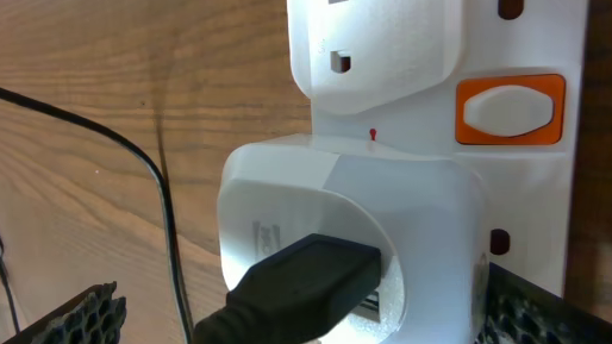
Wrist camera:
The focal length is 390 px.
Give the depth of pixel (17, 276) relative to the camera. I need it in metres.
Roughly 0.434m
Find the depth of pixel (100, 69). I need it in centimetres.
Roughly 23.3cm
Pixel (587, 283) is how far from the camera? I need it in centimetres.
Roughly 11.1cm
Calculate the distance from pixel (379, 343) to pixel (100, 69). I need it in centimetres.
Roughly 23.2cm
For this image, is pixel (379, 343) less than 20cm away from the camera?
Yes
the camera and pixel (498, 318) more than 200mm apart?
No
